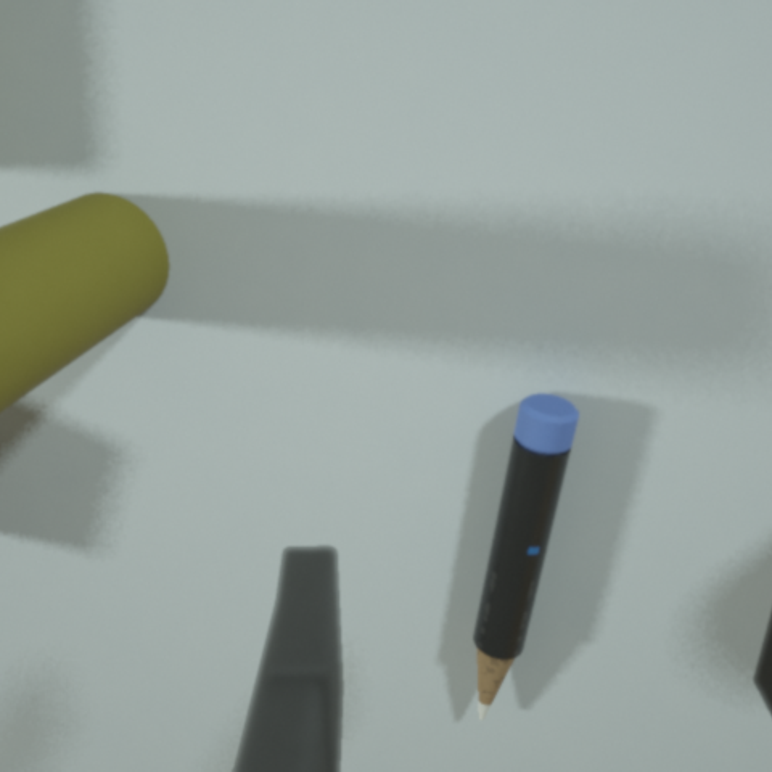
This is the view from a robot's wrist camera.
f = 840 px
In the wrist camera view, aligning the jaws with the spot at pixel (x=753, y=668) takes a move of 63 millimeters right and 74 millimeters down.
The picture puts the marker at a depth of 173 millimeters.
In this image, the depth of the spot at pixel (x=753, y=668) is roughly 188 millimeters.
